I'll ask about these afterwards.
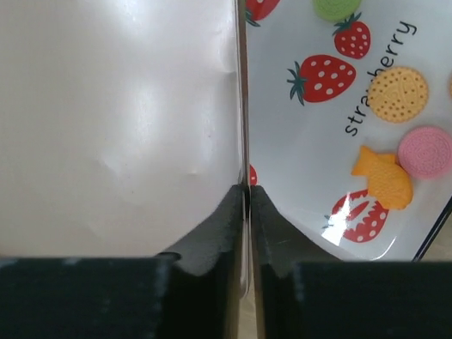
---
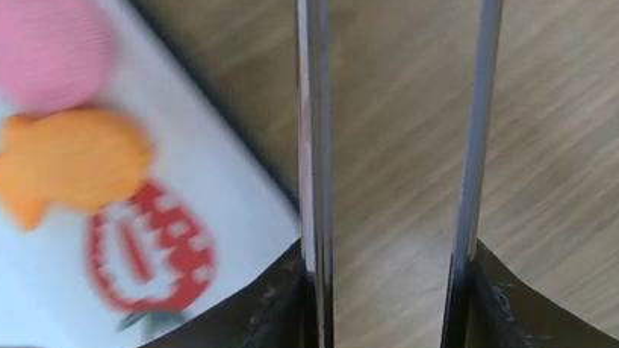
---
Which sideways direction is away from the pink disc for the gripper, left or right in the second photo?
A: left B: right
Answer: B
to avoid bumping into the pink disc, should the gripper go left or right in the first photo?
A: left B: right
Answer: A
